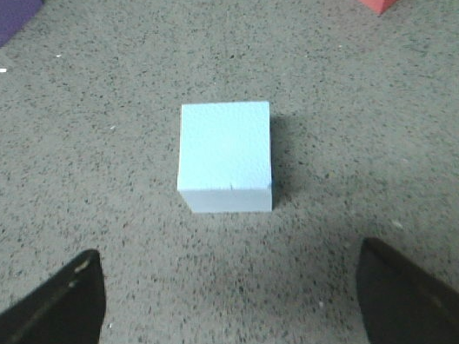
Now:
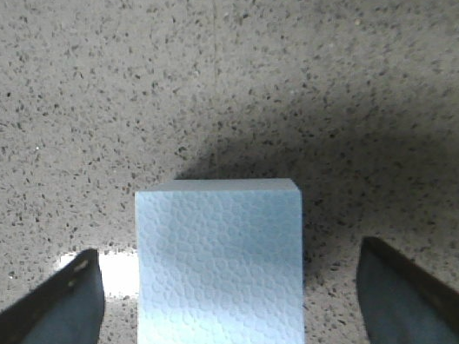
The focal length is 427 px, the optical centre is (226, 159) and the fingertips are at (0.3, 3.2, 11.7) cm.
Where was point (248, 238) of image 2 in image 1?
[240, 124]
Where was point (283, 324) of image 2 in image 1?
[259, 167]
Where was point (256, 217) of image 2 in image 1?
[245, 114]
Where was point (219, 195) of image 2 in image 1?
[226, 105]
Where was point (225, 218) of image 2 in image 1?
[228, 115]
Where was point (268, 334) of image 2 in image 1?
[250, 172]
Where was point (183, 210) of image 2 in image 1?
[206, 112]
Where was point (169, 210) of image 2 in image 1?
[198, 112]
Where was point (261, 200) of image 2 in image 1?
[247, 106]
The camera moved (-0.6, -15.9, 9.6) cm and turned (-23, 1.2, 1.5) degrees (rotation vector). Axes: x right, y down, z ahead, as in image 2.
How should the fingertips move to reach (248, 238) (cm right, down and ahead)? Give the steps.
In image 1: (240, 124)
Lens distortion: small
With the camera's turn undone = (240, 124) rotated by (23, -1.2, -1.5) degrees = (229, -65)
Parallax in y = -65 - 238 = -303 px
Pixels from centre = -65 - 159 = -224 px
Depth = (focal length * move down - pixels from centre * move ahead) / parallax = (427 * (-15.9) - (-224) * 9.6) / (-303) = (-6789.3 - (-2150.4)) / (-303) = -4638.9 / (-303) = 15.3 cm
Right of the camera = (x - centre x) * depth / focal length = (248 - 226) * 15.3 / 427 = 0.8 cm
Down from the camera = (y - centre y) * depth / focal length = (238 - 159) * 15.3 / 427 = 2.8 cm
From the fingertips = (right, down, depth) - fingertips = (0.8, 2.8, 15.3) - (0.3, 3.2, 11.7) = (0.5, -0.4, 3.6) cm
Would closing now pinch that exact spot? no
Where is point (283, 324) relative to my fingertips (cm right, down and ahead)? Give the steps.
In image 1: (259, 167)
Lens distortion: small
With the camera's turn undone = (259, 167) rotated by (23, -1.2, -1.5) degrees = (250, -14)
Parallax in y = -14 - 324 = -338 px
Pixels from centre = -14 - 159 = -173 px
Depth = (focal length * move down - pixels from centre * move ahead) / parallax = (427 * (-15.9) - (-173) * 9.6) / (-338) = (-6789.3 - (-1660.8)) / (-338) = -5128.5 / (-338) = 15.2 cm
Right of the camera = (x - centre x) * depth / focal length = (283 - 226) * 15.2 / 427 = 2.0 cm
Down from the camera = (y - centre y) * depth / focal length = (324 - 159) * 15.2 / 427 = 5.9 cm
From the fingertips = (right, down, depth) - fingertips = (2.0, 5.9, 15.2) - (0.3, 3.2, 11.7) = (1.7, 2.7, 3.5) cm
Would closing now pinch that exact spot? no
